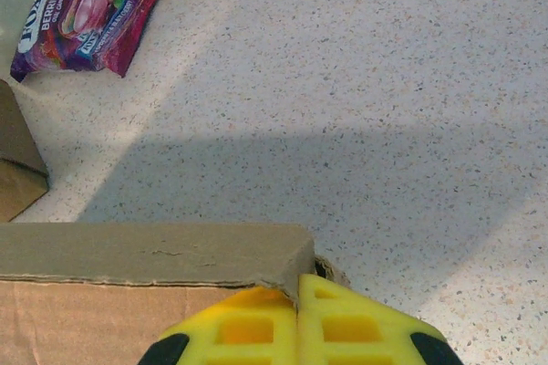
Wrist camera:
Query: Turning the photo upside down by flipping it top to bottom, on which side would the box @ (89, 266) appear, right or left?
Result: left
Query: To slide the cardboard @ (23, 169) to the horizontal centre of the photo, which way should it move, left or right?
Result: right
